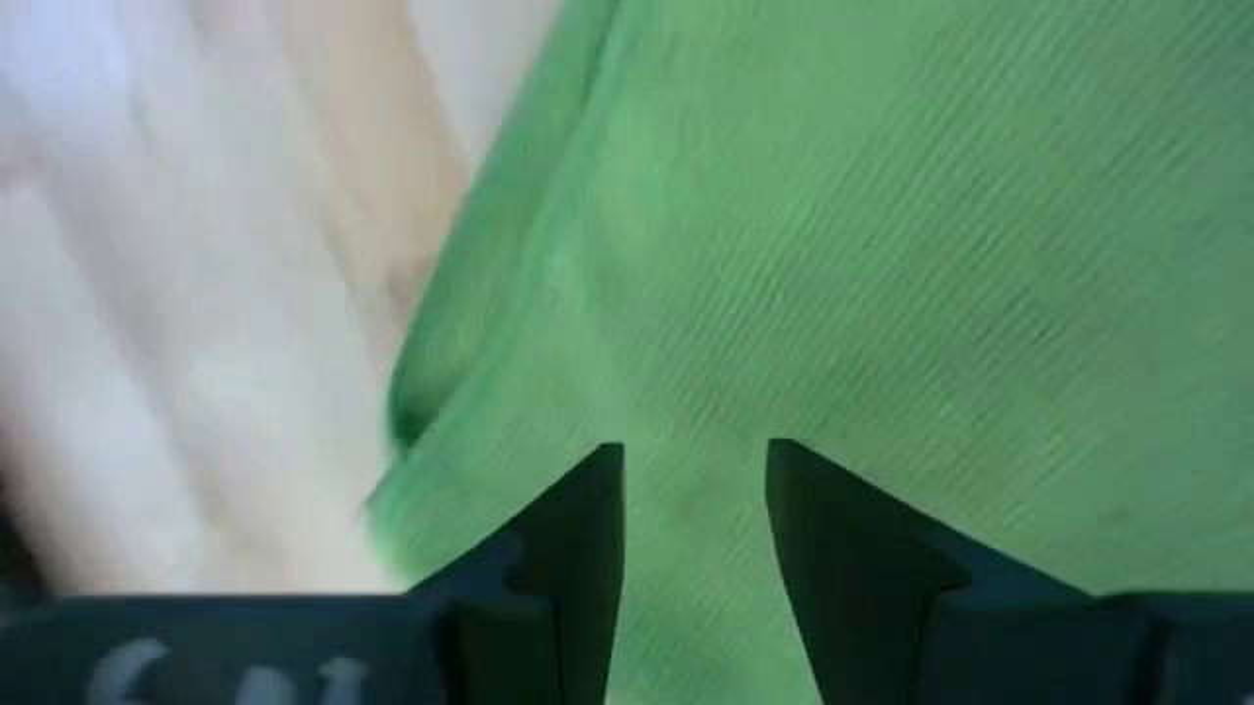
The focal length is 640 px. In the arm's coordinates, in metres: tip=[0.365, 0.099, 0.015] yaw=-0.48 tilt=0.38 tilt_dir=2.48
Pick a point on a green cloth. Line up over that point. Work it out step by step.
Green cloth: pixel (855, 226)
Spot straight below the gripper: (732, 410)
Error right in the picture ~ 0.021 m
Error up in the picture ~ 0.039 m
Picture right, in the arm's axes = (cos(yaw), sin(yaw)) = (cos(-0.48), sin(-0.48)) = (0.887, -0.462)
Picture up, in the arm's axes = (-sin(yaw), cos(yaw)) = (0.462, 0.887)
Move = error right * picture right + error up * picture up = 0.021 * (0.887, -0.462) + 0.039 * (0.462, 0.887) = (0.037, 0.025) m
Target = tip + move = (0.365, 0.099) + (0.037, 0.025) = (0.402, 0.124) m
Length of the move = sqrt(0.037**2 + 0.025**2) = 0.045 m
Lined up before the move (within 0.02 m)? 0.045 >= 0.02, so no
